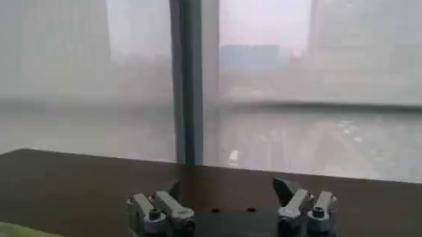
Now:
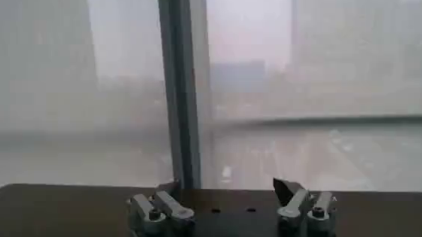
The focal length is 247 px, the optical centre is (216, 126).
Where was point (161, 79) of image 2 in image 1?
[168, 57]
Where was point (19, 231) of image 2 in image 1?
[26, 196]
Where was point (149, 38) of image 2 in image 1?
[159, 13]
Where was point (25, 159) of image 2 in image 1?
[36, 130]
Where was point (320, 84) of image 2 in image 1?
[333, 68]
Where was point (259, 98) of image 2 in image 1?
[268, 80]
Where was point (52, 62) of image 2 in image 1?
[62, 35]
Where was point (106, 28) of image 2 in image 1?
[116, 2]
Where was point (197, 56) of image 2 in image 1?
[206, 34]
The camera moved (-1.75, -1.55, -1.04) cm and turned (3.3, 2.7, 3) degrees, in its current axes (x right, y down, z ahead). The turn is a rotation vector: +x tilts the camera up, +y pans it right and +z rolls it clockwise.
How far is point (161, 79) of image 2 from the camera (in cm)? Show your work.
Match in image 1: (168, 57)
Lens distortion: small
Without the rotation = (168, 57) rotated by (-3.3, -2.7, -3) degrees = (153, 74)
Disparity in x = 153 - 161 = -8 px, too small to triangulate
Estimated depth: about 81.2 cm
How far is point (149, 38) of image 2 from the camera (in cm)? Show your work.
Match in image 1: (159, 13)
Lens distortion: small
Without the rotation = (159, 13) rotated by (-3.3, -2.7, -3) degrees = (143, 32)
Disparity in x = 143 - 149 = -6 px, too small to triangulate
Estimated depth: about 78.6 cm
